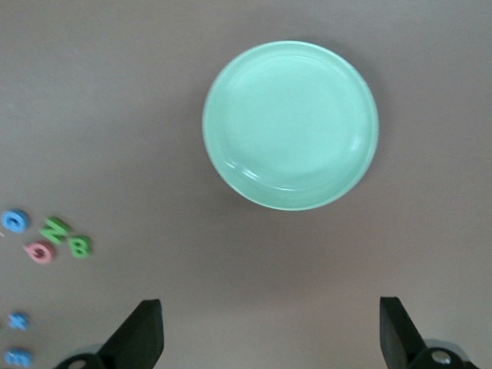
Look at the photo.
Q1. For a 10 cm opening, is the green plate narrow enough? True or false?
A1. false

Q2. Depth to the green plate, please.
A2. 44.1 cm

